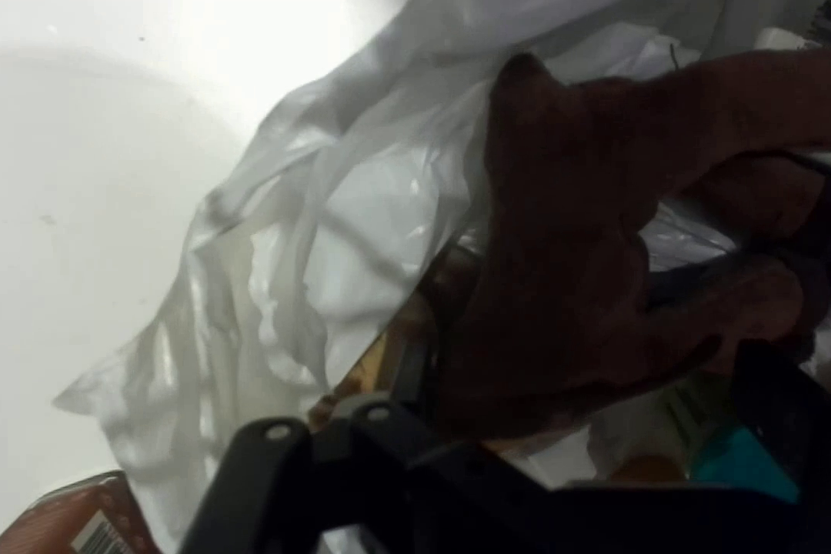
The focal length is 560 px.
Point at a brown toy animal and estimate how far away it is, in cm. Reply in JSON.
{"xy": [603, 145], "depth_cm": 14.5}
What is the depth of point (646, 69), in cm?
17.0
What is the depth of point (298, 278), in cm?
17.1
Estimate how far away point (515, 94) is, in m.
0.154
